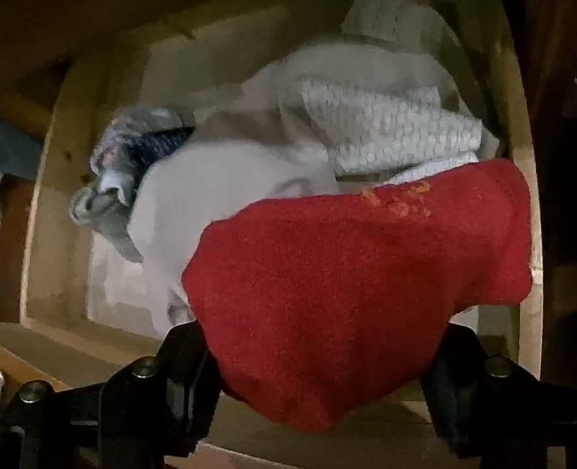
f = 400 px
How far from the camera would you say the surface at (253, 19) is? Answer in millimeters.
311 mm
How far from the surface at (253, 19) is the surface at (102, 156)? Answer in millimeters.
173 mm
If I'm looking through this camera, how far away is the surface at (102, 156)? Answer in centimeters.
27.7 cm
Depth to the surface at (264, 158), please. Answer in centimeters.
16.6 cm
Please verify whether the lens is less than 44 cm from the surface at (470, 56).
yes
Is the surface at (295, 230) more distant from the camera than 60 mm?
yes
